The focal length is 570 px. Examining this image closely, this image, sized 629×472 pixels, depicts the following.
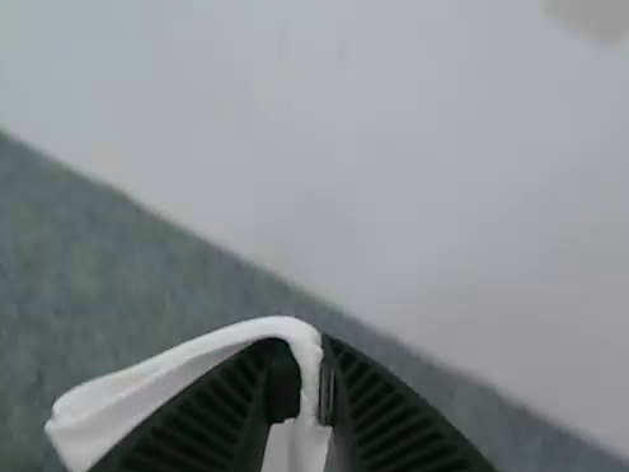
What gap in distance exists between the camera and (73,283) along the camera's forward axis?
1.645 feet

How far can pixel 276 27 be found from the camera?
42.8 centimetres

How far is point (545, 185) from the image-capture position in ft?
1.339

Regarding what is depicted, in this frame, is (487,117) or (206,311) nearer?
(487,117)

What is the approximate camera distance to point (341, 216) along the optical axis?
0.502 m

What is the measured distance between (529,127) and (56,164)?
0.463m

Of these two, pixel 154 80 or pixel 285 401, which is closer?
pixel 285 401

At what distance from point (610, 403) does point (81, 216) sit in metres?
0.517

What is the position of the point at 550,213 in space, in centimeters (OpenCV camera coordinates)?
(17.6, -1.7, 41.9)

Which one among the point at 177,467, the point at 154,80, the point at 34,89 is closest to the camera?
the point at 177,467

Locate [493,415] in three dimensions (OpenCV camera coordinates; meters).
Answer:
(0.167, 0.167, 0.524)

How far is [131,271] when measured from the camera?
1.736ft

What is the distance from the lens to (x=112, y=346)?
46.8cm

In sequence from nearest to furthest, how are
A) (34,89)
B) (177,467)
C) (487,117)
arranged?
1. (177,467)
2. (487,117)
3. (34,89)

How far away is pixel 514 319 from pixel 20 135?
520mm

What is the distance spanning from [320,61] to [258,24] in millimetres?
54

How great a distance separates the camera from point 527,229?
1.425 feet

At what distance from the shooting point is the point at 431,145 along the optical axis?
0.428m

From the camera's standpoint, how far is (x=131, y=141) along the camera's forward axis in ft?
1.820

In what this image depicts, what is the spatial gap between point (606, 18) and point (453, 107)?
10.9cm

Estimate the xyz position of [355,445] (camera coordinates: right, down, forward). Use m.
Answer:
(0.007, 0.034, 0.094)

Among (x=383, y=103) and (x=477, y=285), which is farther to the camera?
(x=477, y=285)

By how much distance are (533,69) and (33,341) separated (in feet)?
1.350
